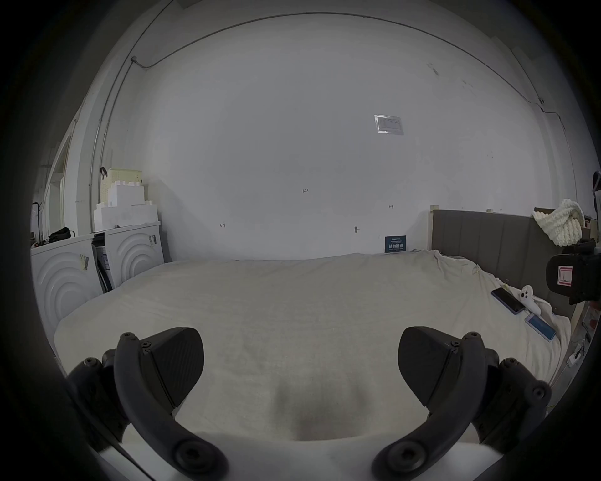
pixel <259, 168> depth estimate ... 1.173 metres
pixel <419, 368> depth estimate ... 0.056 metres
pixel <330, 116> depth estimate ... 1.063 metres
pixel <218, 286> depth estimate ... 0.742 metres
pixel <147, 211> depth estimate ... 1.081 metres
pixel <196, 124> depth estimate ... 1.130 metres
